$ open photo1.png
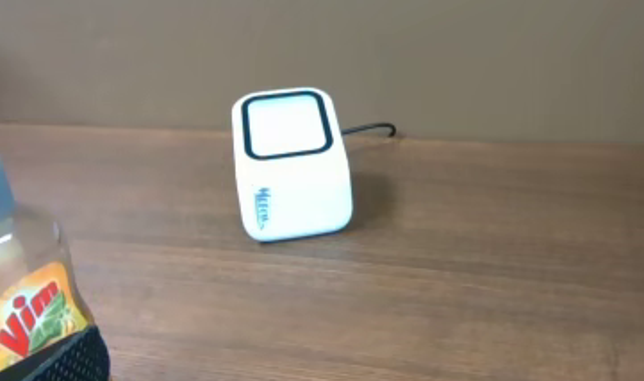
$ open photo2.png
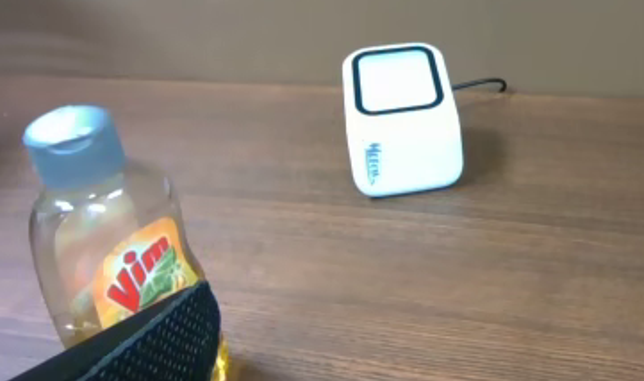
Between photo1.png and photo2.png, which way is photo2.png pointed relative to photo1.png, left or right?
Left
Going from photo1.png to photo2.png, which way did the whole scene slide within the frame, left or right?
Right
